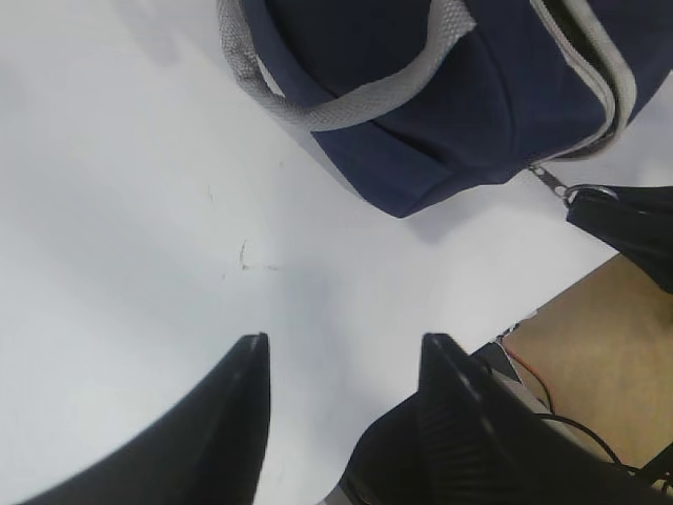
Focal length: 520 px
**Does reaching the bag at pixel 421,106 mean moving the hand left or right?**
right

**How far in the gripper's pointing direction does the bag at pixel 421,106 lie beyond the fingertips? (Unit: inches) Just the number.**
5.0

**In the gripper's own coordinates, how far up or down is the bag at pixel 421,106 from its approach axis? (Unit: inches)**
1.8 up

